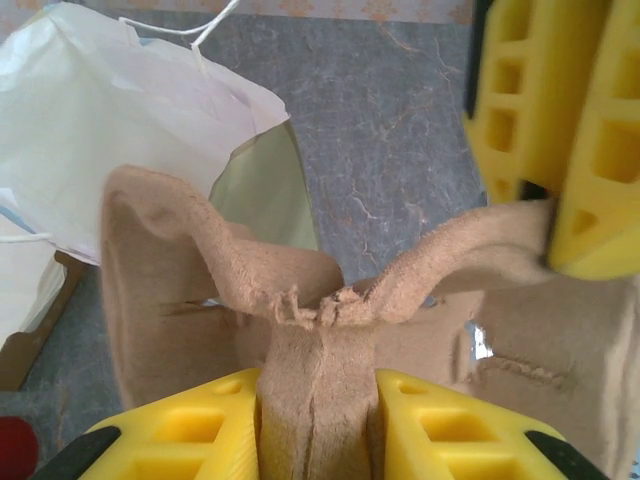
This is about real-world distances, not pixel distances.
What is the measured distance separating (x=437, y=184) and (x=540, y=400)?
0.408 metres

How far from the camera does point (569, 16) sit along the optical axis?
0.265 feet

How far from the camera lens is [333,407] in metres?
0.067

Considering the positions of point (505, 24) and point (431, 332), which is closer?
point (505, 24)

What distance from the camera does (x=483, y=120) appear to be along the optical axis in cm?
10.2

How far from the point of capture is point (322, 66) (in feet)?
1.901

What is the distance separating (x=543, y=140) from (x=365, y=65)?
0.540m

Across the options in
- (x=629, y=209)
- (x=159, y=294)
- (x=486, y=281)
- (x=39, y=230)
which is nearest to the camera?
(x=629, y=209)

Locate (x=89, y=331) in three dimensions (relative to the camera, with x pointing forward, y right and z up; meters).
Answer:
(0.455, -0.263, -0.106)

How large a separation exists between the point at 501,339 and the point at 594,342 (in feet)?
0.080

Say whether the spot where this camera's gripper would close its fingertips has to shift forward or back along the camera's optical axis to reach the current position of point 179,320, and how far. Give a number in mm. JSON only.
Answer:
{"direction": "forward", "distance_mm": 21}

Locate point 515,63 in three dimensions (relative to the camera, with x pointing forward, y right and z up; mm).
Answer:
(92, 47, 42)

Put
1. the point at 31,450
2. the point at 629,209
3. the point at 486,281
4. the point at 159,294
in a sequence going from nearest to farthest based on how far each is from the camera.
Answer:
the point at 629,209, the point at 486,281, the point at 159,294, the point at 31,450

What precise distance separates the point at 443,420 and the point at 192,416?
0.046 meters

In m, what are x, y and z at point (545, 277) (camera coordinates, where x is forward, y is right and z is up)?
(0.088, 0.052, -0.008)

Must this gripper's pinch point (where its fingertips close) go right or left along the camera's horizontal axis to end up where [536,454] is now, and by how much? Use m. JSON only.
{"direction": "right", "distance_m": 0.031}

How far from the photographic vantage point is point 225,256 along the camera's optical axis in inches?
2.83

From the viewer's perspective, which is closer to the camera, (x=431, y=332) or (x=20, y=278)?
(x=431, y=332)

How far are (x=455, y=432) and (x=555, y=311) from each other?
0.190 feet

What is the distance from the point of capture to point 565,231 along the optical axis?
0.265 ft

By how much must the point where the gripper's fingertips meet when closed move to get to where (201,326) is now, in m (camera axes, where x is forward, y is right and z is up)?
(0.023, -0.035, 0.009)

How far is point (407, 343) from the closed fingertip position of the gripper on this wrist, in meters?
0.032

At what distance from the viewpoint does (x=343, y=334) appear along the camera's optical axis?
7.0 cm

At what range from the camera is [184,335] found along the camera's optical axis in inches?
4.57

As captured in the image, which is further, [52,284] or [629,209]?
[52,284]

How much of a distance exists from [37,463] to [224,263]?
48.7 centimetres

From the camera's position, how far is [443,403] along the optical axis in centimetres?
7.2
